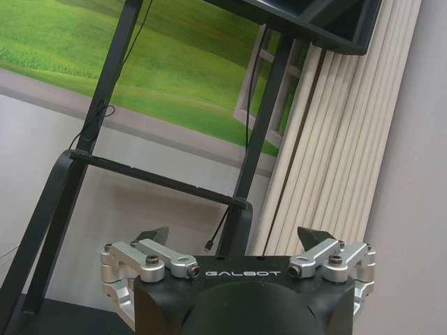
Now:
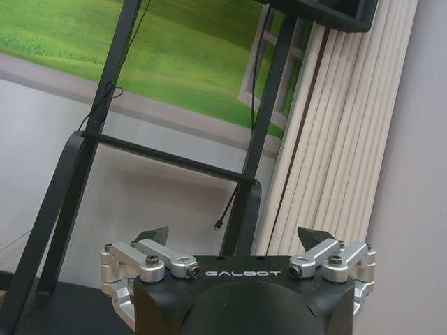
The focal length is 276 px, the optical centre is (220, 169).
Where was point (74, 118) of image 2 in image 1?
[65, 136]
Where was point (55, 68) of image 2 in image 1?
[49, 82]
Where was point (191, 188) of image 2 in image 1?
[183, 206]
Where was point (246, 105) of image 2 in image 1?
[241, 122]
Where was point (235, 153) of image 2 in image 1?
[228, 174]
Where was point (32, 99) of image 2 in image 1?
[24, 113]
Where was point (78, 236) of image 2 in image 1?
[67, 252]
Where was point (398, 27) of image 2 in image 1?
[395, 50]
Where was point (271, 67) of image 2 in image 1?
[266, 86]
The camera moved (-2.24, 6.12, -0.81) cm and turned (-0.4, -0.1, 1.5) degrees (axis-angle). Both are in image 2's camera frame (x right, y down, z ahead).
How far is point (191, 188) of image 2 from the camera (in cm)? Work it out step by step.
In image 1: (183, 206)
Lens distortion: small
Corrected for the turn = (183, 206) rotated by (0.4, 0.1, -1.5) degrees = (184, 205)
Disparity in y = 205 - 188 = 17 px
Pixels from centre = 205 - 169 = 36 px
Depth = (focal length × move down - pixels from centre × move ahead) / disparity = (276 × 6.12 - 36 × (-0.81)) / 17 = (1689.12 - (-29.16)) / 17 = 1718.28 / 17 = 101.1 cm
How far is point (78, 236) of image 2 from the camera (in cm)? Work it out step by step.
In image 1: (67, 252)
Lens distortion: small
Corrected for the turn = (67, 252) rotated by (0.4, 0.1, -1.5) degrees = (70, 254)
Disparity in y = 254 - 236 = 18 px
Pixels from centre = 254 - 169 = 85 px
Depth = (focal length × move down - pixels from centre × move ahead) / disparity = (276 × 6.12 - 85 × (-0.81)) / 18 = (1689.12 - (-68.85)) / 18 = 1757.97 / 18 = 97.7 cm
